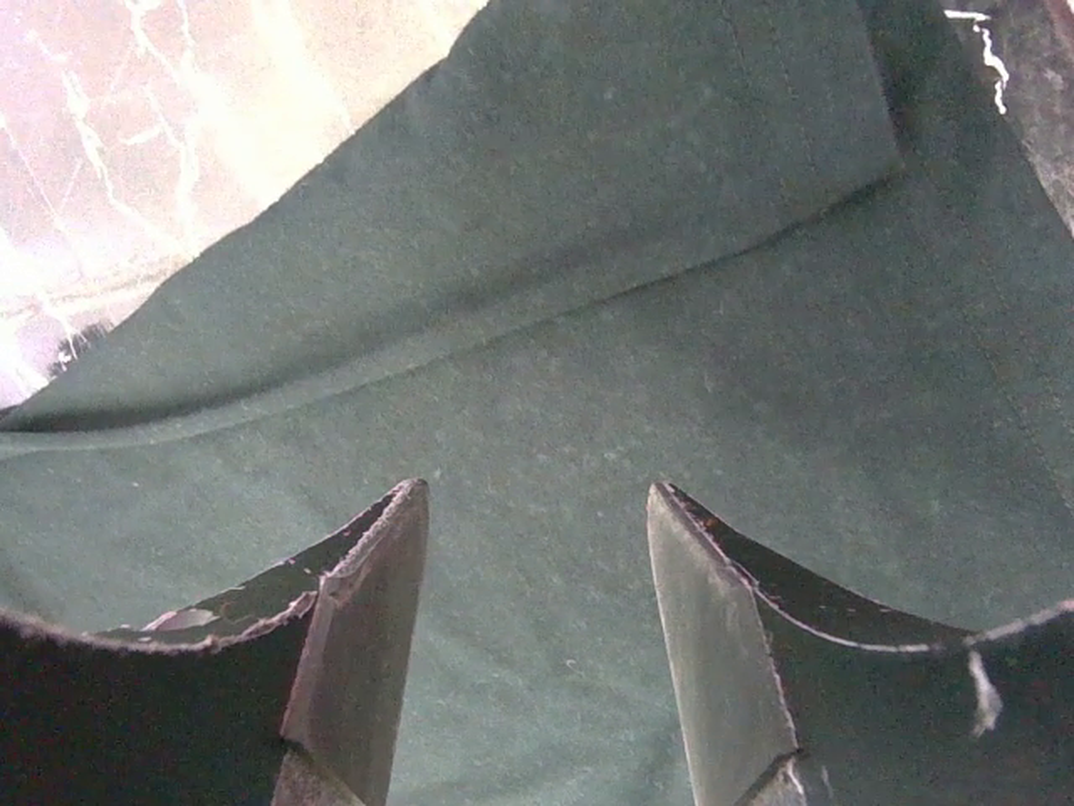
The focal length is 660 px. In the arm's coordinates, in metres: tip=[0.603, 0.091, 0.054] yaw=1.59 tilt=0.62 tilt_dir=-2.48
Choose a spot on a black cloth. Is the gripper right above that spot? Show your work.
Black cloth: at (732, 251)
Spot straight below the gripper: (592, 432)
Offset right in the picture: about 0.033 m
Offset up in the picture: about 0.051 m
Picture right, in the arm's axes = (cos(yaw), sin(yaw)) = (cos(1.59), sin(1.59)) = (-0.019, 1.000)
Picture up, in the arm's axes = (-sin(yaw), cos(yaw)) = (-1.000, -0.019)
Move = offset right * picture right + offset up * picture up = 0.033 * (-0.019, 1.000) + 0.051 * (-1.000, -0.019) = (-0.052, 0.032) m
New position = tip + move = (0.603, 0.091) + (-0.052, 0.032) = (0.551, 0.123) m
Length of the move = sqrt((-0.052)^2 + 0.032^2) = 0.061 m
Lined up (within 0.02 m)? 0.061 >= 0.02, so no
